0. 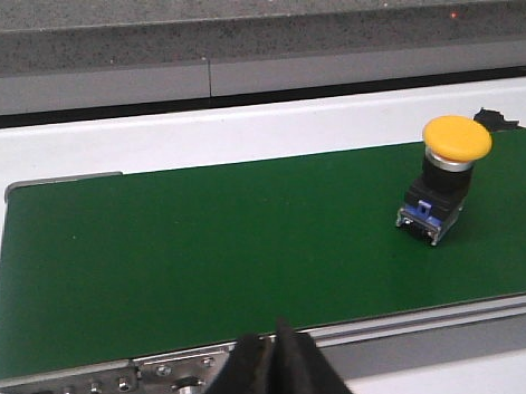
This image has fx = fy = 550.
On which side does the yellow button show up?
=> Right.
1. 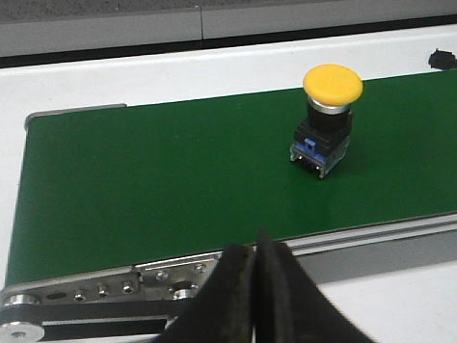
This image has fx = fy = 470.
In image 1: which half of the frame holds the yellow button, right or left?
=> Right.
